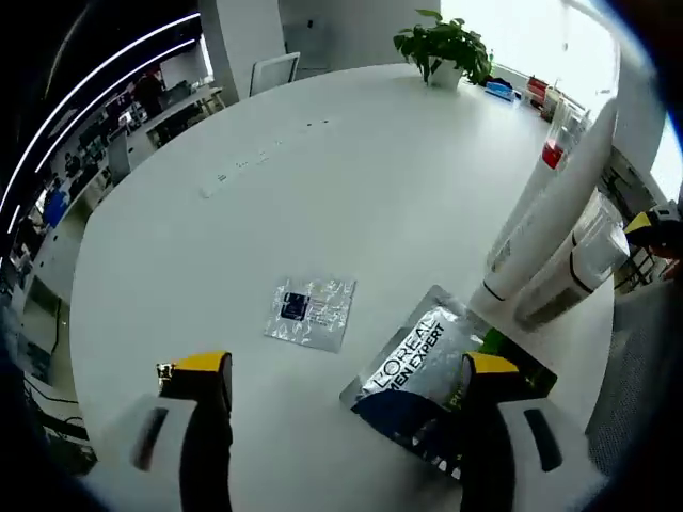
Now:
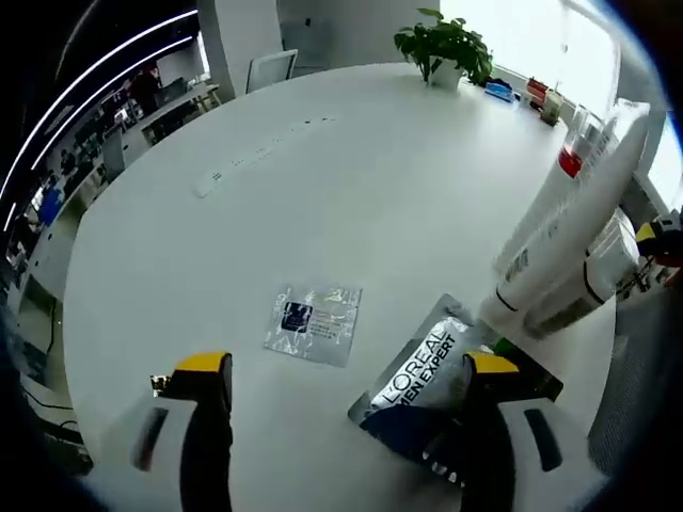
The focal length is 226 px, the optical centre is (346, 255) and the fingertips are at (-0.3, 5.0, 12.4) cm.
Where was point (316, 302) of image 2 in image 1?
[314, 292]
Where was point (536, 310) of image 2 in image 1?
[526, 302]
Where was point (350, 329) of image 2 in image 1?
[344, 317]
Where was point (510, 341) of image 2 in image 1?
[501, 332]
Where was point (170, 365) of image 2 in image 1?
[174, 356]
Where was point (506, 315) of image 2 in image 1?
[495, 305]
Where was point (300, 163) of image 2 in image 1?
[301, 164]
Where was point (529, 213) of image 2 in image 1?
[517, 208]
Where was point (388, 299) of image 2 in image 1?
[381, 289]
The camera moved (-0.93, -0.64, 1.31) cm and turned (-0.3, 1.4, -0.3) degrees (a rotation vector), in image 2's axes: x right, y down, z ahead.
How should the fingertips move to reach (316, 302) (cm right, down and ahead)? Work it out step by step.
Match in image 1: (314, 292)
Lens distortion: too large to triangulate
Estimated depth ≈ 17.6 cm
Right of the camera = (x − centre x) × depth / focal length = (316 − 346) × 17.6 / 226 = -2.3 cm
Down from the camera = (y − centre y) × depth / focal length = (302 − 255) × 17.6 / 226 = 3.7 cm
Offset = (right, down, depth) − fingertips = (-2.3, 3.7, 17.6) − (-0.3, 5.0, 12.4) = (-2.0, -1.3, 5.2) cm
Between the fingers? no
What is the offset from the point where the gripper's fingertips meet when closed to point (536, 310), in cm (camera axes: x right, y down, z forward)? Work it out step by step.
Match in image 1: (526, 302)
Lens distortion: too large to triangulate
Estimated depth ≈ 13.2 cm
Right of the camera ≈ 15.7 cm
Down from the camera ≈ 4.6 cm
Offset = (right, down, depth) − fingertips = (15.7, 4.6, 13.2) − (-0.3, 5.0, 12.4) = (16.0, -0.4, 0.8) cm
Between the fingers? no
